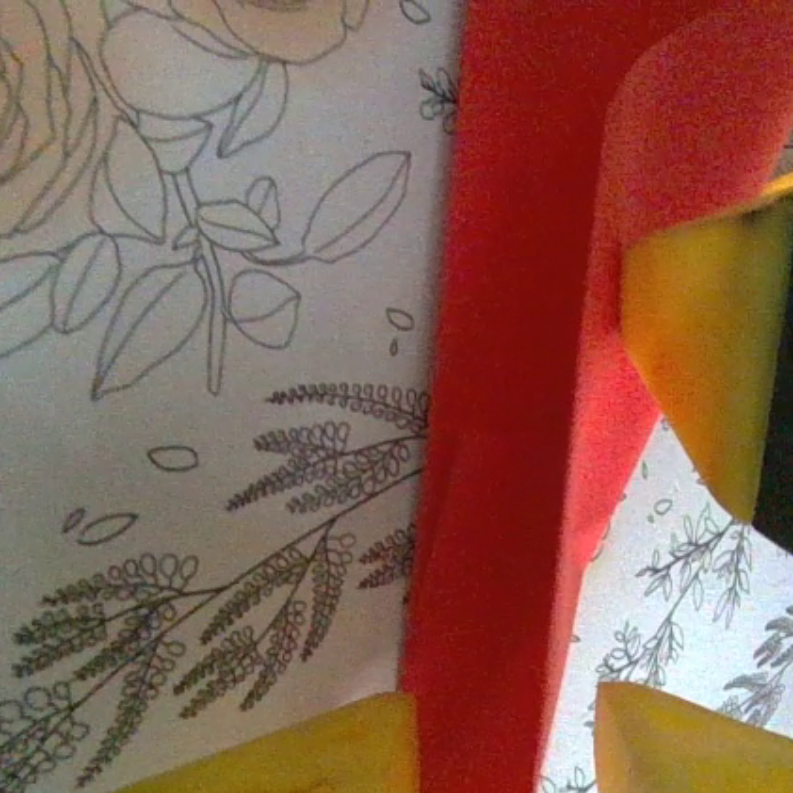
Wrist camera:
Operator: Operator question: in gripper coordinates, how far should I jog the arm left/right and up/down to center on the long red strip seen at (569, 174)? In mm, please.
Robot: Shift 9 millimetres to the right and 62 millimetres up.
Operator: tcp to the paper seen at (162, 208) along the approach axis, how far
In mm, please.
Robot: 14 millimetres or so.
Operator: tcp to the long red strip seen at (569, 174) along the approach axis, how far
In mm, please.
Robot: 40 millimetres or so.
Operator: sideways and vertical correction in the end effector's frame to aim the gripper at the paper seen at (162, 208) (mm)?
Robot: To center the paper seen at (162, 208) on the tool axis, the gripper moves 38 millimetres to the left and 61 millimetres up.
